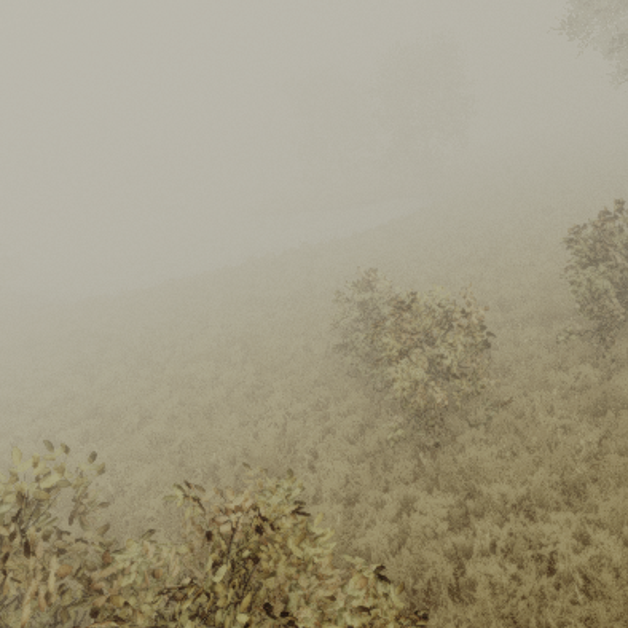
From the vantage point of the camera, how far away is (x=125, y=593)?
4801 millimetres

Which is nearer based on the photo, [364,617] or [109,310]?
[364,617]

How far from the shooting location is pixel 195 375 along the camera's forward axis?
14583mm

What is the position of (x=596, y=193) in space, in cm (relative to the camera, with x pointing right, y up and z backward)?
(1372, 583, -2275)

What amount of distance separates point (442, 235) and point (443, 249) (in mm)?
2163

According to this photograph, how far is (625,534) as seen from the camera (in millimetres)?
6254

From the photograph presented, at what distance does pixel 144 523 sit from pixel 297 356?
5.75 metres

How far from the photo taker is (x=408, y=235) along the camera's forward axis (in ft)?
77.3

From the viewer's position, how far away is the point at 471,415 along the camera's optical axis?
9.65 m

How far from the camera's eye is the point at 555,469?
7.39m

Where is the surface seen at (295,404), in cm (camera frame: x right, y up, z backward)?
(-32, -185, -1147)

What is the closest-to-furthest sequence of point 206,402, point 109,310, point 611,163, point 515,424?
point 515,424, point 206,402, point 109,310, point 611,163

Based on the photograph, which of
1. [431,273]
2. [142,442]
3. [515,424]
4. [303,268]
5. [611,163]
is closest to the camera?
[515,424]

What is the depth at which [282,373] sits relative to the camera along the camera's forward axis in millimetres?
13403

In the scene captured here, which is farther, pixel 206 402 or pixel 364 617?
pixel 206 402

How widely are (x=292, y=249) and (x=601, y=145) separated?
27.9m

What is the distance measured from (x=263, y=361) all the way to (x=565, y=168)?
91.5 feet

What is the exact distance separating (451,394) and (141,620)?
6.31 meters

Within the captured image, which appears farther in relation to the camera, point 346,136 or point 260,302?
point 346,136

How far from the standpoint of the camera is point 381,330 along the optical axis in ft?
29.7
